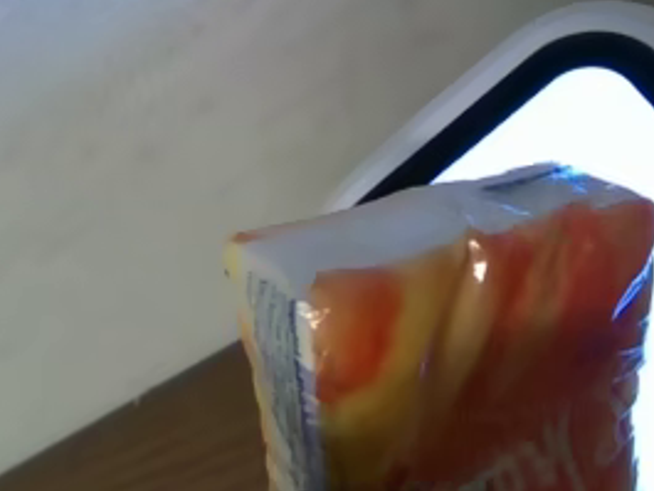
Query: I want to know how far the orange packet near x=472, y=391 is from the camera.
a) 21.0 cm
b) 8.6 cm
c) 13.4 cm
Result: b
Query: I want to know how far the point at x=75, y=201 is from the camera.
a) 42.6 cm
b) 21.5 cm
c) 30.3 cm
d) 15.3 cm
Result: b
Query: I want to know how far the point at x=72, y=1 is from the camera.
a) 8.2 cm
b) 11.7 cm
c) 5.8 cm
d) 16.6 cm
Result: d
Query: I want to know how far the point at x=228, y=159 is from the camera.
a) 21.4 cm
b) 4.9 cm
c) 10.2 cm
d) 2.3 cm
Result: a
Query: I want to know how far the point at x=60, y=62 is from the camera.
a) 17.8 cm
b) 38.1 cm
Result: a
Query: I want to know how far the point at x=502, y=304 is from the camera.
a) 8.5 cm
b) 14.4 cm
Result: a
